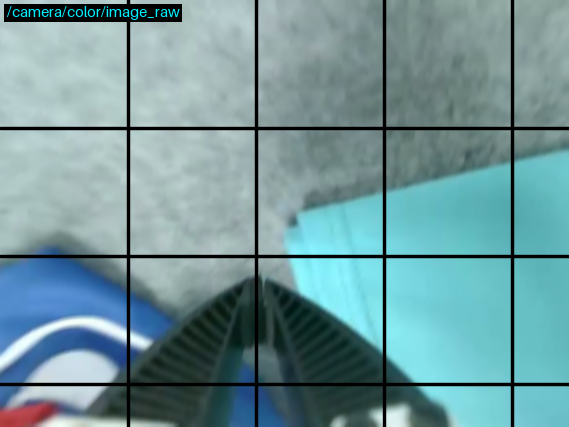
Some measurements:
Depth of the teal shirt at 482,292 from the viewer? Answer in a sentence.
The picture puts the teal shirt at 482,292 at a depth of 17.6 centimeters.

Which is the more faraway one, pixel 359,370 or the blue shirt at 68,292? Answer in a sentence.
Between pixel 359,370 and the blue shirt at 68,292, the object deeper in the scene is the blue shirt at 68,292.

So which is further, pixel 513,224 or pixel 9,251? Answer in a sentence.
Out of pixel 513,224 and pixel 9,251, the one further from the camera is pixel 9,251.

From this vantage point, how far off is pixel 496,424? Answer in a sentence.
The distance between the camera and pixel 496,424 comes out to 18.2 centimeters.

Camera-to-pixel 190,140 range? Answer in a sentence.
The depth of pixel 190,140 is 18.9 centimeters.

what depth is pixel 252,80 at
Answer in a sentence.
From the lens, pixel 252,80 is about 18.1 centimeters away.

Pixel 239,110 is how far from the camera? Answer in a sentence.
The z-distance from the camera to pixel 239,110 is 18.3 centimeters.

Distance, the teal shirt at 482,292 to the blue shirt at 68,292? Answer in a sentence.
The direct distance between the teal shirt at 482,292 and the blue shirt at 68,292 works out to 17.4 centimeters.

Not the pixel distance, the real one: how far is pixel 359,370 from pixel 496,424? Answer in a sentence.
The segment joining pixel 359,370 and pixel 496,424 has a length of 13.0 centimeters.

